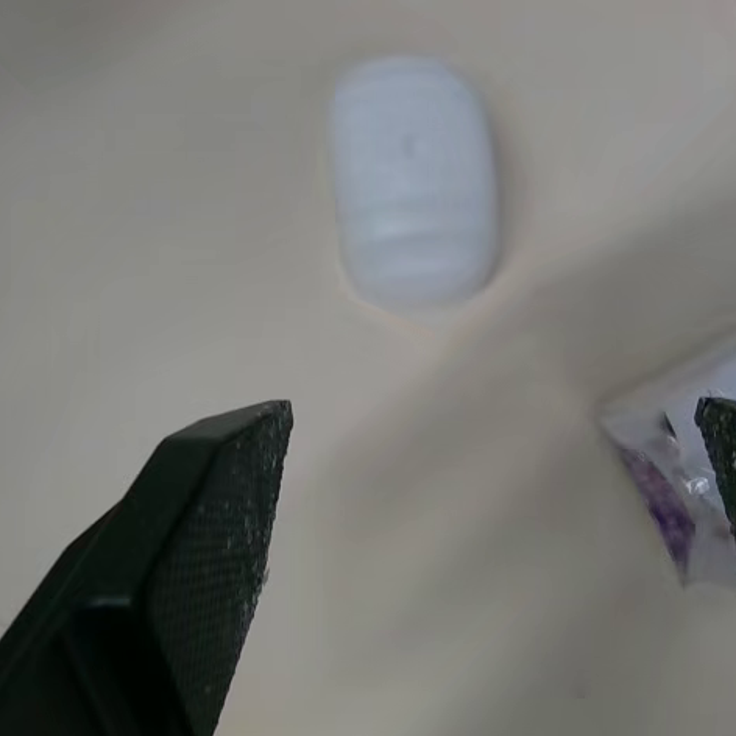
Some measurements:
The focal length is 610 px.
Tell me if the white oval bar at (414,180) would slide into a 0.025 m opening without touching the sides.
No.
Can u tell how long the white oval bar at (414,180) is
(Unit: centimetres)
7.3 cm.
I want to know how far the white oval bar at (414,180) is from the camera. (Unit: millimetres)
171 mm.
